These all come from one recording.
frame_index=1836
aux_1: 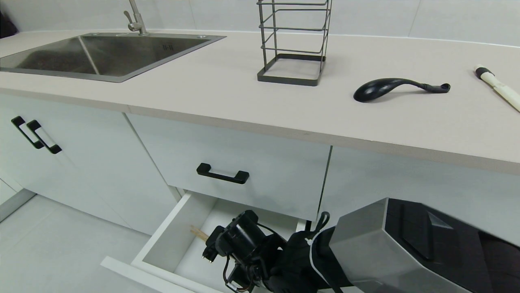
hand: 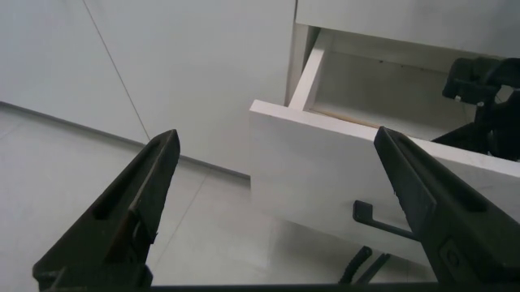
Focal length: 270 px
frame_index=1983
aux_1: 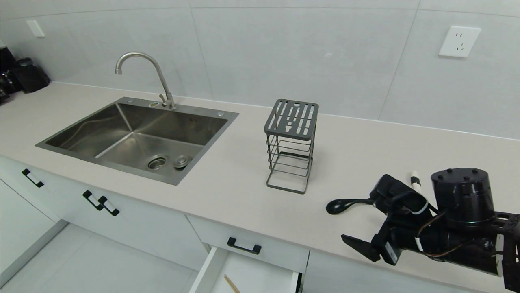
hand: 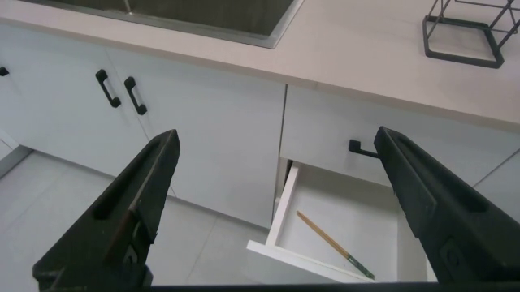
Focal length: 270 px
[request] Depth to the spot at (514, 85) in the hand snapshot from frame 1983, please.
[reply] 446 millimetres
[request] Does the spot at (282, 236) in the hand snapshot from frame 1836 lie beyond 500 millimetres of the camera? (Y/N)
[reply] Y
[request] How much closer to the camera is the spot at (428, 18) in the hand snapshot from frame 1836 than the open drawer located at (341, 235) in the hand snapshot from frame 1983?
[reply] 373 millimetres
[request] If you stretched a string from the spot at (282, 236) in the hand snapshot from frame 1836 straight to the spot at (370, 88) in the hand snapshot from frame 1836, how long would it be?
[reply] 424 millimetres
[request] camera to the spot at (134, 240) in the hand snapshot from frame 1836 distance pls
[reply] 78 millimetres
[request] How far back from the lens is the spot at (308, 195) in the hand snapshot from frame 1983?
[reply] 767 millimetres
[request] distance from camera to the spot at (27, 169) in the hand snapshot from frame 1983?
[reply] 1197 millimetres
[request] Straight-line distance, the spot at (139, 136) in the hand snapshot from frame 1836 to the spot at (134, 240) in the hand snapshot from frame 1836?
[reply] 751 millimetres
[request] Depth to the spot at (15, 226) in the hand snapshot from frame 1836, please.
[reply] 731 millimetres
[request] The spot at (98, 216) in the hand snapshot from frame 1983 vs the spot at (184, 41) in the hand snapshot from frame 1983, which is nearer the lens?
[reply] the spot at (98, 216) in the hand snapshot from frame 1983
